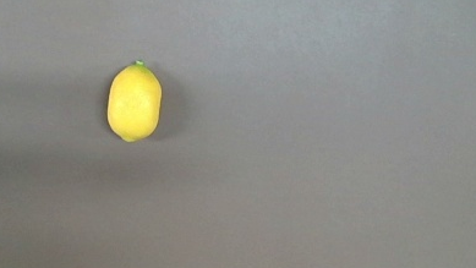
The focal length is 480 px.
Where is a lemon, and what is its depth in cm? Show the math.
Position in the image: (137, 93)
Edges: (130, 141), (139, 61)
Size in the image = sqrt((139 - 130)^2 + (141 - 61)^2) = 81 px
True size ≈ 9.3 cm
Distance from the camera = focal length * true size / size in the image = 480 * 9.3 / 81 = 55.1 cm
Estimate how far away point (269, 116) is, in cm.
58.8
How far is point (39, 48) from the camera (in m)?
0.574
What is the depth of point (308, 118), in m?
0.588
